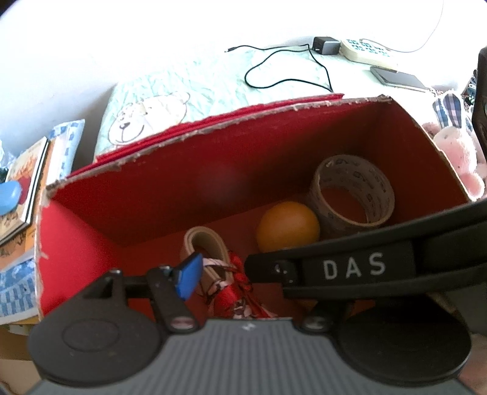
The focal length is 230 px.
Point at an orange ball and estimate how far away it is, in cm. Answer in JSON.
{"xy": [289, 224], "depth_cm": 18.3}
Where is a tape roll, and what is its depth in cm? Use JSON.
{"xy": [352, 173], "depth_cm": 22.9}
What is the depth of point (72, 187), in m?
0.121
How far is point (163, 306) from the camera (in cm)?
6.8
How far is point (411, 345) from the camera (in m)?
0.041
